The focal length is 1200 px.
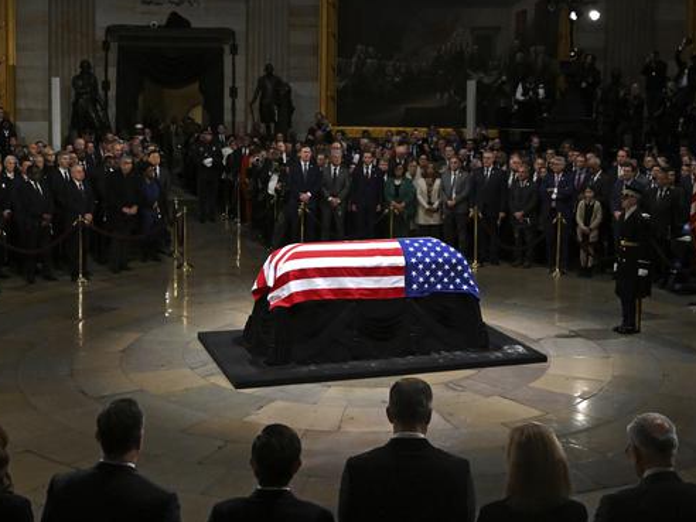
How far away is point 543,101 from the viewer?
80.1ft

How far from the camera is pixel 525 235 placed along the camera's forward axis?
17904mm

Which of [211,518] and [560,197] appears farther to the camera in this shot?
[560,197]

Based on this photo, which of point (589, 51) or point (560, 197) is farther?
point (589, 51)

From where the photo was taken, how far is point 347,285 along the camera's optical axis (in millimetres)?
11618

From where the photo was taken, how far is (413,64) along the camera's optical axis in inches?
1061

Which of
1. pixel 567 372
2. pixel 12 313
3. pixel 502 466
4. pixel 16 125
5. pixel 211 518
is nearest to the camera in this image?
pixel 211 518

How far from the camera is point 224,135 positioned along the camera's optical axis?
82.5ft

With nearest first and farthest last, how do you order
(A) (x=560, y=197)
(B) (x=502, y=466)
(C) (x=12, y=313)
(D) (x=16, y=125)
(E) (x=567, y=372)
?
(B) (x=502, y=466) < (E) (x=567, y=372) < (C) (x=12, y=313) < (A) (x=560, y=197) < (D) (x=16, y=125)

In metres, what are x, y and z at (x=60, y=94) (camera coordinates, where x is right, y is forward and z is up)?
(-6.10, 25.72, 3.54)

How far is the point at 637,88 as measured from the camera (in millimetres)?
24104

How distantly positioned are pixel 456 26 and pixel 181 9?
20.3 feet

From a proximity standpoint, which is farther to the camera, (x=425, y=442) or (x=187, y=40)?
(x=187, y=40)

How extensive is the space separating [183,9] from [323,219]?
35.3 ft

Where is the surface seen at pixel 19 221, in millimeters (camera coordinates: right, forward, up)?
(-4378, 16140, 526)

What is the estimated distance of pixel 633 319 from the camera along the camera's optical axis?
525 inches

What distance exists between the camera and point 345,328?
460 inches

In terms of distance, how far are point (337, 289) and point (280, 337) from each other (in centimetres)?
71

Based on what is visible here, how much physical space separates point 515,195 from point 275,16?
1113cm

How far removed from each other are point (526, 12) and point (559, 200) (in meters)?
10.0

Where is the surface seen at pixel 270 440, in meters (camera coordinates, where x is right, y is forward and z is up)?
(-0.27, 4.19, -0.63)

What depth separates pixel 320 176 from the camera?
60.6 ft

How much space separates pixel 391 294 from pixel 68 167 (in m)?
6.75
